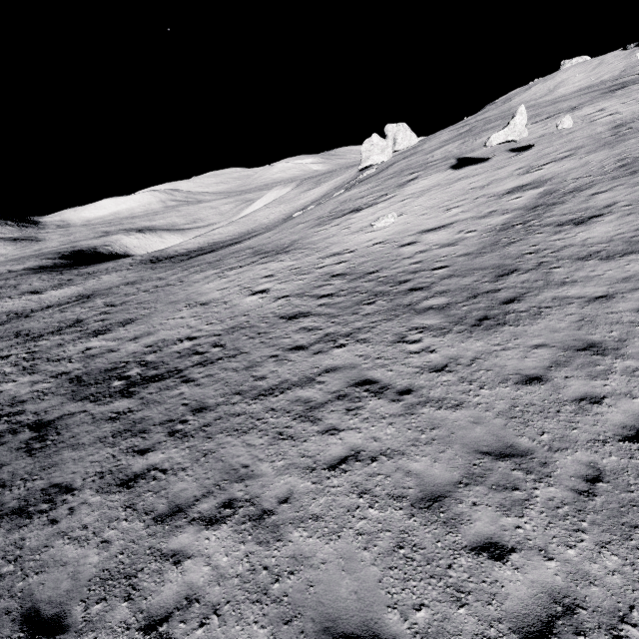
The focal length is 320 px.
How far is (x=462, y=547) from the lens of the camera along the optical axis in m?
5.23

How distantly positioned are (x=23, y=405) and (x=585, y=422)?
69.0ft

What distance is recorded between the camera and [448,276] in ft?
46.6

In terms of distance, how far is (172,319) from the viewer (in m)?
21.3

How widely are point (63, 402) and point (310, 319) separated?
452 inches

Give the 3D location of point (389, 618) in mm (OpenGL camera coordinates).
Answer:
(1033, -4387, -4688)

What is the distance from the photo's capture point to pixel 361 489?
6641 millimetres

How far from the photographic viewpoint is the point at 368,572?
5.29 meters

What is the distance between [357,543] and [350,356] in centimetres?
608

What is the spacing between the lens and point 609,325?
864cm

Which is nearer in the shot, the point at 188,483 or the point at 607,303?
the point at 188,483

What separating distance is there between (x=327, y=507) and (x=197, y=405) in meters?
6.46

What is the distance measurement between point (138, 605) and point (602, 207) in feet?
68.6

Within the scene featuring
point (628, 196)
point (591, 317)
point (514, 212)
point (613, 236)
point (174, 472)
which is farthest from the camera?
point (514, 212)

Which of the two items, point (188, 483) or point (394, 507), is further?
point (188, 483)

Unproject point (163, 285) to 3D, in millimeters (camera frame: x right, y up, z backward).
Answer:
(-16261, 3585, -33250)

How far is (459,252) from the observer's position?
15.9 meters

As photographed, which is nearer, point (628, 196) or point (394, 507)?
point (394, 507)

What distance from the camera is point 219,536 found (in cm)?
655

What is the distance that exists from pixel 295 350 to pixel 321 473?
5.95m

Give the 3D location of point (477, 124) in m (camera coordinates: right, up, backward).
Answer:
(28.28, 34.88, -57.09)

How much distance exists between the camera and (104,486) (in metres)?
8.73

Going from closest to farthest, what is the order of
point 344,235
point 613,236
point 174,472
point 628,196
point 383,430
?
point 383,430
point 174,472
point 613,236
point 628,196
point 344,235
